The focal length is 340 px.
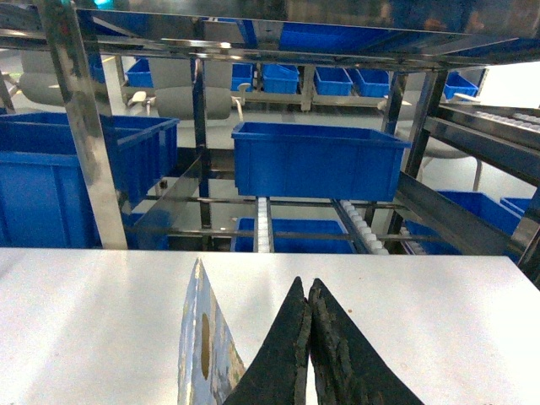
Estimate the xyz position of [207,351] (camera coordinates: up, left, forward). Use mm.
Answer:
(-96, 47, 229)

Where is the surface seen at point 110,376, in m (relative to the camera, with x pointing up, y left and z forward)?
(-0.169, 0.170, 0.341)

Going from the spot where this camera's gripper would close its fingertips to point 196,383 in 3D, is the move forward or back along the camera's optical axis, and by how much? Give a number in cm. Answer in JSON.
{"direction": "forward", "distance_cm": 8.9}

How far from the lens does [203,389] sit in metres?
0.202

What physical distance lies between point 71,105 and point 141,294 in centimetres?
24.5

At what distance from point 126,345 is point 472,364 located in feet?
1.258

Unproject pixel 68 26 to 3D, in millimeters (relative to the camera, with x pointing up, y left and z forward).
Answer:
(191, 217, 347)

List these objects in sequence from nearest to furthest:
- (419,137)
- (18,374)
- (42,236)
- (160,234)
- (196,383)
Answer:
1. (196,383)
2. (18,374)
3. (42,236)
4. (160,234)
5. (419,137)

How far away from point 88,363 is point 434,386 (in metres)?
0.361

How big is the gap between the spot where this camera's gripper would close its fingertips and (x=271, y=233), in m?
0.625

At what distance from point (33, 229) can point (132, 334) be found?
12.45 inches

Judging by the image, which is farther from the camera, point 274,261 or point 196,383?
point 274,261

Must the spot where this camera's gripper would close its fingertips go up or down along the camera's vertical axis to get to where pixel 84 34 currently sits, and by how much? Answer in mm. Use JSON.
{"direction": "up", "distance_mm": 214}

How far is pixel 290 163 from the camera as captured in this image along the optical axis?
897 millimetres

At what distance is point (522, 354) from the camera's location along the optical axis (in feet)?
1.280

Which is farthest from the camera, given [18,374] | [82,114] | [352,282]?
[352,282]

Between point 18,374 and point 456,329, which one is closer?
point 18,374

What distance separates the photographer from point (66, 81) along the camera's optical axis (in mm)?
377

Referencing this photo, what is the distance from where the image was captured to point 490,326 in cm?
42.5

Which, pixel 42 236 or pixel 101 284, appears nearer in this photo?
pixel 101 284

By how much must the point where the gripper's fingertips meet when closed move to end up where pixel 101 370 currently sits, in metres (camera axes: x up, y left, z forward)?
(-0.142, 0.191, 0.245)

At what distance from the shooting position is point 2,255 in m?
0.481

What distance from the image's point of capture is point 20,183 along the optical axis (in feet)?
1.722

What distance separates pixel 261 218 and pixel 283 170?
0.610 feet

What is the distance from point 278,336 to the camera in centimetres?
7.5

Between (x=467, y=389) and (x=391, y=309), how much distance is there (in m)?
0.116

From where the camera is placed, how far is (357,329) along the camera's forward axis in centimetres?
7.7
